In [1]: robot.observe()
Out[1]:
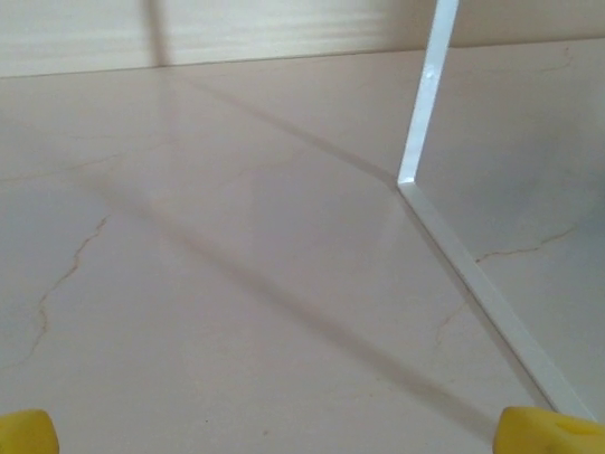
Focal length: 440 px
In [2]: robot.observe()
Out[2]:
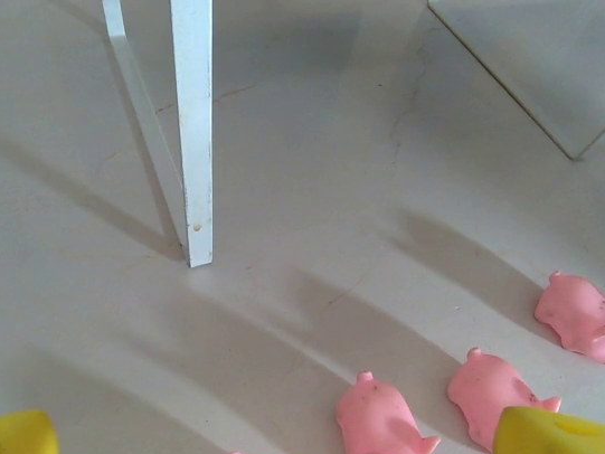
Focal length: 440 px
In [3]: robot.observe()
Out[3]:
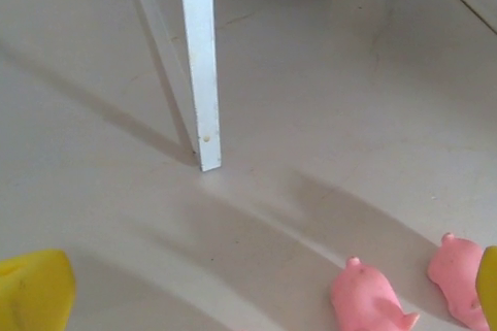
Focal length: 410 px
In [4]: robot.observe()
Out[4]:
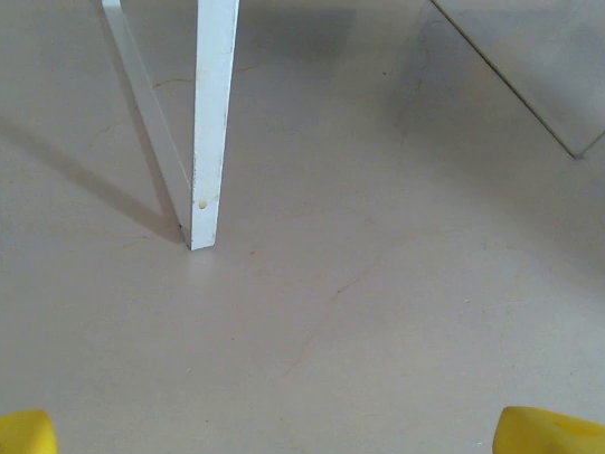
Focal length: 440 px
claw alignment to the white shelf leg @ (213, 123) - left: 20 millimetres, then up: 52 millimetres
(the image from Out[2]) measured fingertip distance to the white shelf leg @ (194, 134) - 103 millimetres
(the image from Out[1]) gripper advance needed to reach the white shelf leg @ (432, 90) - 182 millimetres
